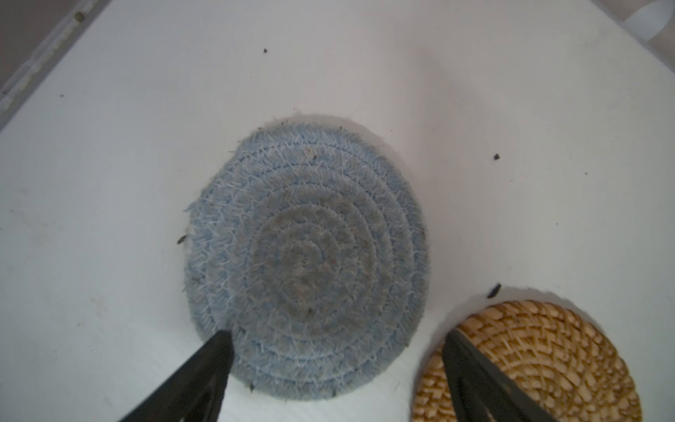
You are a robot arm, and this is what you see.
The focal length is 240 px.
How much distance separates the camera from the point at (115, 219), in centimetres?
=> 9.7 centimetres
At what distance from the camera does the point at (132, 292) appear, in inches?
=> 3.8 inches
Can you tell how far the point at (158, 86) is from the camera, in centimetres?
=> 10.0 centimetres
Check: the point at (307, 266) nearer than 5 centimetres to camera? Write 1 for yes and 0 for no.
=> 0
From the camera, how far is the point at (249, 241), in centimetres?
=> 10.0 centimetres
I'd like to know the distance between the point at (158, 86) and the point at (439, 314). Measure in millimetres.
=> 153 millimetres
